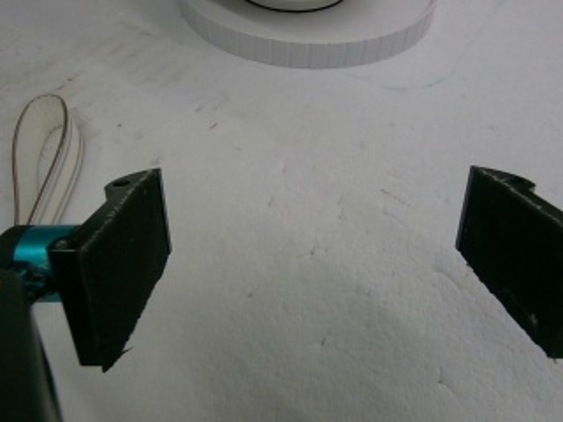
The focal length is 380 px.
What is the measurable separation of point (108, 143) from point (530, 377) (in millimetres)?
183

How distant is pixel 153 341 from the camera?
12.2 cm

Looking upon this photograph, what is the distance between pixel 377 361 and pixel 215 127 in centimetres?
12.2

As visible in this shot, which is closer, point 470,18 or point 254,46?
point 254,46

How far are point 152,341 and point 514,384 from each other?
113 millimetres

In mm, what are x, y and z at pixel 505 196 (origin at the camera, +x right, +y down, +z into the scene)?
(52, -3, 88)

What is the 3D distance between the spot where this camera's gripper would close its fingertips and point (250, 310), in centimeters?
3.7

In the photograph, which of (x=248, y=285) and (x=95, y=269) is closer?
(x=95, y=269)

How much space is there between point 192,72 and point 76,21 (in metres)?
0.09

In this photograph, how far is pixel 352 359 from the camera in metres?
0.12

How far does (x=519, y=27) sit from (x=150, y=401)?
289mm

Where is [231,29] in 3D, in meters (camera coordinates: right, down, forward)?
(-0.027, -0.100, 0.208)

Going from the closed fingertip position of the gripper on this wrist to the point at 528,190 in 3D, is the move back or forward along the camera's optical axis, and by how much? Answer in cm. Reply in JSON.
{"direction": "back", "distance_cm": 2.6}

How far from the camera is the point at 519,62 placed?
0.22m

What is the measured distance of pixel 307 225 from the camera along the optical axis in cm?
14.8

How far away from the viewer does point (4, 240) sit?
0.08 metres

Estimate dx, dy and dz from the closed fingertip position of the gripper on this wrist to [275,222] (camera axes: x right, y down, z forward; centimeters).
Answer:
(-1.2, -0.2, 3.6)

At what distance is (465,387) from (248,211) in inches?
3.69

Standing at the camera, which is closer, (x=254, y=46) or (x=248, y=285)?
(x=248, y=285)

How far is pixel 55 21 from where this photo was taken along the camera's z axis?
232 mm

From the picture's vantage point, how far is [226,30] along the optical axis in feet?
0.69

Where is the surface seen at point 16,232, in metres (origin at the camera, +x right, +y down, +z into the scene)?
(-0.056, 0.005, 0.080)

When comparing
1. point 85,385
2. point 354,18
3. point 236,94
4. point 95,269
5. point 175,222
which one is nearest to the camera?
point 95,269

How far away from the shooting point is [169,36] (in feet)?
0.74

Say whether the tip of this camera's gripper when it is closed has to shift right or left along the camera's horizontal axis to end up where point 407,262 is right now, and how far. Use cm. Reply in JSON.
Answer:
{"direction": "right", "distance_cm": 3.6}

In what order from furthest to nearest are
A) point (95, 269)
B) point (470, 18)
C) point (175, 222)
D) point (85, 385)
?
point (470, 18) → point (175, 222) → point (85, 385) → point (95, 269)

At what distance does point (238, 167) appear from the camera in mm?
164
